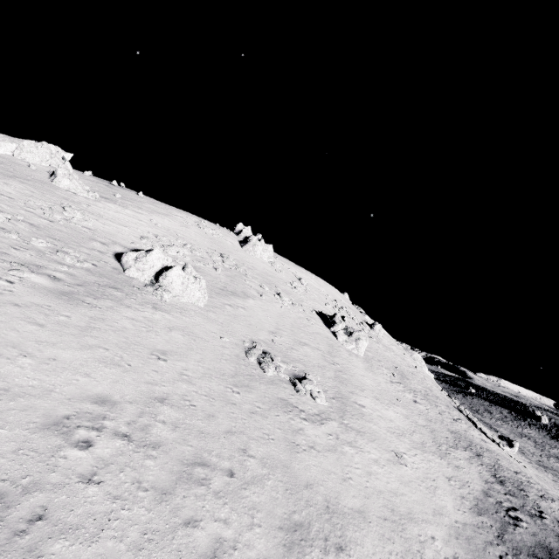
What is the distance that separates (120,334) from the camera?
47.9 feet

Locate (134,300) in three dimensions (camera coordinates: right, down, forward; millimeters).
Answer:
(-9626, 1359, 18500)

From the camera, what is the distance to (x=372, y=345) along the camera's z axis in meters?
47.6

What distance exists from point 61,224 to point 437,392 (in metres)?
51.6

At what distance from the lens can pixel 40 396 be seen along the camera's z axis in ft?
31.2

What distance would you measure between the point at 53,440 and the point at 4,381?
292 centimetres

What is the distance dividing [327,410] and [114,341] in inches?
554

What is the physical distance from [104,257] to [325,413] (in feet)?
66.1

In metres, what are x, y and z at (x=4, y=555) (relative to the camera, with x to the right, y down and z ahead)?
(-5.80, 5.82, 5.90)

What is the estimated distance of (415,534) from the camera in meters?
13.2

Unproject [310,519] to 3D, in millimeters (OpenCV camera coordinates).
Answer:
(1201, 9289, 10828)

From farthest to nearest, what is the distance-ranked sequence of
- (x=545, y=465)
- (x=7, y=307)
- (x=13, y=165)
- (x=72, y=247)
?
(x=545, y=465)
(x=13, y=165)
(x=72, y=247)
(x=7, y=307)

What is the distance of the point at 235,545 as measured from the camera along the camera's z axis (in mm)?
8516

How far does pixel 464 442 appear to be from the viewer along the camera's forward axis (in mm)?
27500

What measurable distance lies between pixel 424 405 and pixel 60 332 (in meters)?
35.6

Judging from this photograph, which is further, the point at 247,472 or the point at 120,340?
the point at 120,340

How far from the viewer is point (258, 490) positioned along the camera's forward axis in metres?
10.7

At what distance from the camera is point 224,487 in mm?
10047

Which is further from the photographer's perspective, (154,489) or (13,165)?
(13,165)

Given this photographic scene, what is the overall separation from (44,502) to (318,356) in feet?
75.1

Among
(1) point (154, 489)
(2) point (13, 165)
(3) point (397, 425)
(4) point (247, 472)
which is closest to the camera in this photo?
(1) point (154, 489)

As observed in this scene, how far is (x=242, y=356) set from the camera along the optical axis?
19.6 meters

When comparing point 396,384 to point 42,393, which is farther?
point 396,384
